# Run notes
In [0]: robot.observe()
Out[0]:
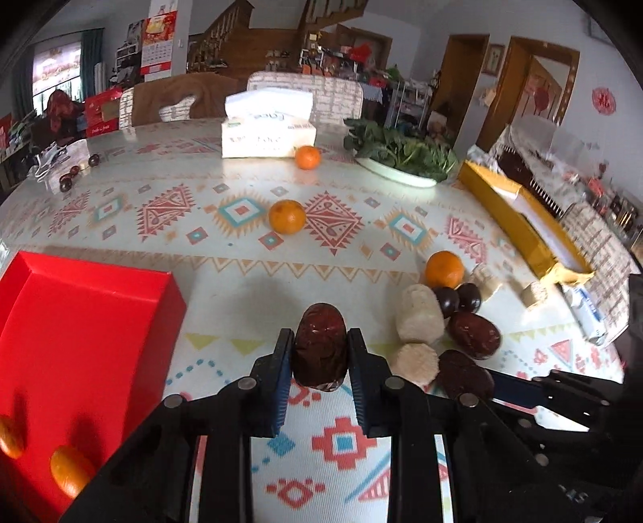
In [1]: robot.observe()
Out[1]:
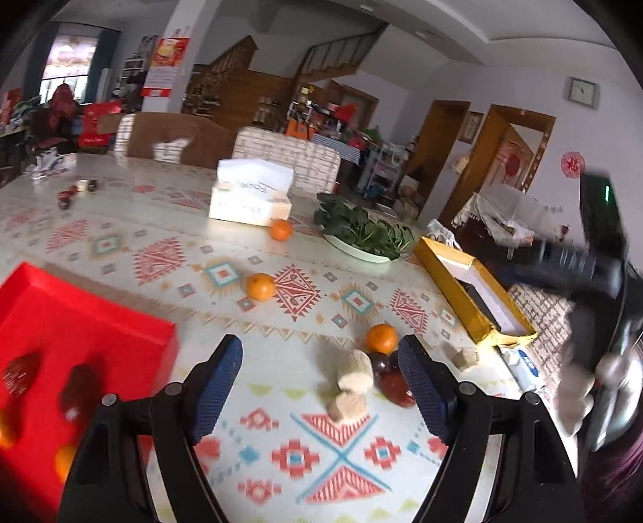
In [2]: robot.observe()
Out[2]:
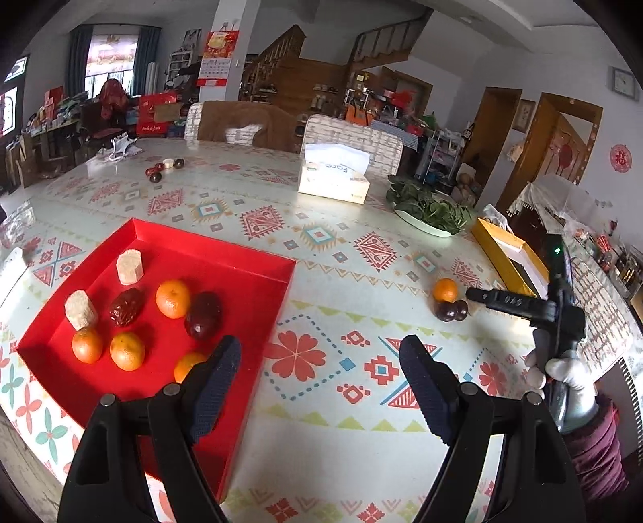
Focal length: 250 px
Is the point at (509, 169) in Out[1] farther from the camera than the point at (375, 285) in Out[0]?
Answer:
Yep
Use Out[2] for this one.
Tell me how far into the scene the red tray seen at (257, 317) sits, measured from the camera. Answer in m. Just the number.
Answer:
0.236
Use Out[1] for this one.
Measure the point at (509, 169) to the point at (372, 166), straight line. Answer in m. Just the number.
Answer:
2.198
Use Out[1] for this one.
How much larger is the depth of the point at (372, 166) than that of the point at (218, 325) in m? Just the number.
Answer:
3.532
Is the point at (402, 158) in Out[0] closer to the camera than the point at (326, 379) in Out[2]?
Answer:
Nope
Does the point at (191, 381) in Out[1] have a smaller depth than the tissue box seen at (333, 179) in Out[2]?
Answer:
Yep
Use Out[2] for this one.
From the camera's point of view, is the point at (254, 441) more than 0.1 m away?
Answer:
Yep
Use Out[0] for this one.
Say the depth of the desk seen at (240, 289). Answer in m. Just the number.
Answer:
0.177
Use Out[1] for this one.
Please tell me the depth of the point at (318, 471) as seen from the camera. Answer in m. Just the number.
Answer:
0.145
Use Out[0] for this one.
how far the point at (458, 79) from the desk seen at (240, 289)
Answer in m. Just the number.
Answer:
3.882
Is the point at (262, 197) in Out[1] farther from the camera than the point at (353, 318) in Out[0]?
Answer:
Yep
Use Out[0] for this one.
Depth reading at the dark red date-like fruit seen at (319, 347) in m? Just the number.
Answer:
0.108
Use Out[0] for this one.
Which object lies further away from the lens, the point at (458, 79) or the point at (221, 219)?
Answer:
point at (458, 79)
